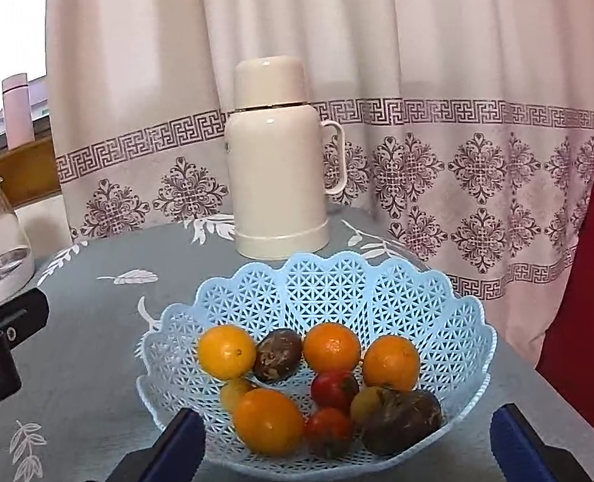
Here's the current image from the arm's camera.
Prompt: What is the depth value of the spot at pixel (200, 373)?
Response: approximately 9.7 in

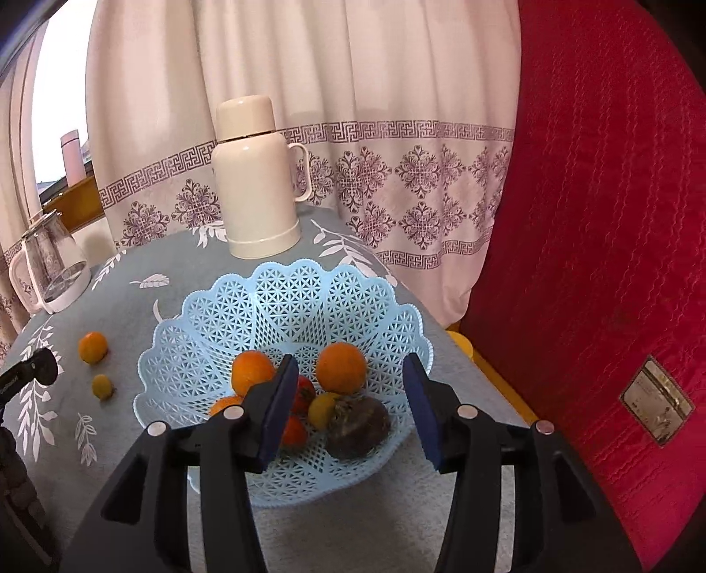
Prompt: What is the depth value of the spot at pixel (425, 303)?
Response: approximately 37.1 in

